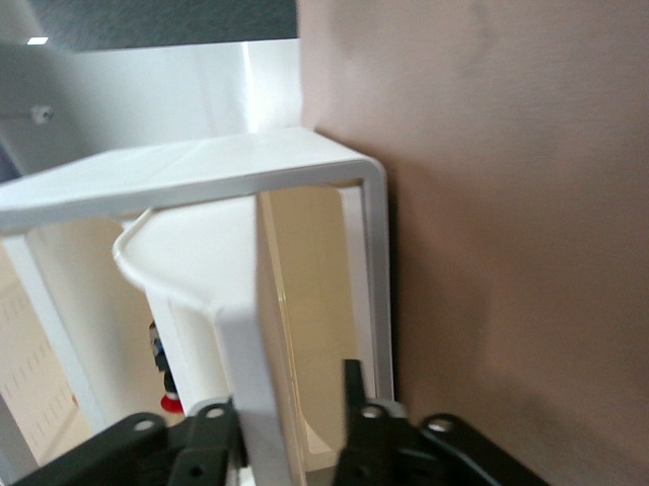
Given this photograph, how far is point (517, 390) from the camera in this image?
0.464 feet

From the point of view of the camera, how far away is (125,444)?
100 millimetres

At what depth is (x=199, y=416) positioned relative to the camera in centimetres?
11.6

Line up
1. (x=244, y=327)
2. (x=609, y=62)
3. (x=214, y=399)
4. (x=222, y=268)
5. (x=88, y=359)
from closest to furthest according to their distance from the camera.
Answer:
1. (x=609, y=62)
2. (x=244, y=327)
3. (x=222, y=268)
4. (x=214, y=399)
5. (x=88, y=359)

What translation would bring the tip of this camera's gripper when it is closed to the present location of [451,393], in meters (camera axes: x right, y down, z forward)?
(0.075, 0.014, 0.039)

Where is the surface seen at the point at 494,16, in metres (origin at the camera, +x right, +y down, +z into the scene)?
(0.055, -0.076, 0.128)

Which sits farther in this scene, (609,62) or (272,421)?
(272,421)

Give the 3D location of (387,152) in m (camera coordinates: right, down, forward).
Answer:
(0.039, -0.062, 0.256)

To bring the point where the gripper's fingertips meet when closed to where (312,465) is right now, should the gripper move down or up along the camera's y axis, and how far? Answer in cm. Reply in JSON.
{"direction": "down", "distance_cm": 13.7}

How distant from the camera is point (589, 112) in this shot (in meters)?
0.095

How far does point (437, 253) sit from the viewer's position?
198 mm

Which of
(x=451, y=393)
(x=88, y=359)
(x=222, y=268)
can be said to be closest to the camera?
(x=222, y=268)

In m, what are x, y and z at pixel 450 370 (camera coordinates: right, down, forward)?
(0.063, 0.063, 0.200)

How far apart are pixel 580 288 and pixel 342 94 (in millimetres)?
308

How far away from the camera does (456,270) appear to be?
0.179m

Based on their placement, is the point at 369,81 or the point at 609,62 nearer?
the point at 609,62

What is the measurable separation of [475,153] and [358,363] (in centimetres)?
9.4

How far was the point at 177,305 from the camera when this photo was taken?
0.227m

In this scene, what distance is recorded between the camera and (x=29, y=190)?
10.26 inches

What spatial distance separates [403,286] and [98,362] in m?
0.219

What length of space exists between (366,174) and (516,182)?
0.121 meters

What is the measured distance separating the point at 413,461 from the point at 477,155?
0.108 meters

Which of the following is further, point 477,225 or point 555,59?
point 477,225

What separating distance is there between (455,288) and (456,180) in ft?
0.164

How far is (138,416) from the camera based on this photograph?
0.363 ft

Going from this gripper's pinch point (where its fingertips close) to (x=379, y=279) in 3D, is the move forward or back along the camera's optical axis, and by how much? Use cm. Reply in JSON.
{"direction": "forward", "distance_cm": 10.3}

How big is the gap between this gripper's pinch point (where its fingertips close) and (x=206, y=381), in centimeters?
10.4
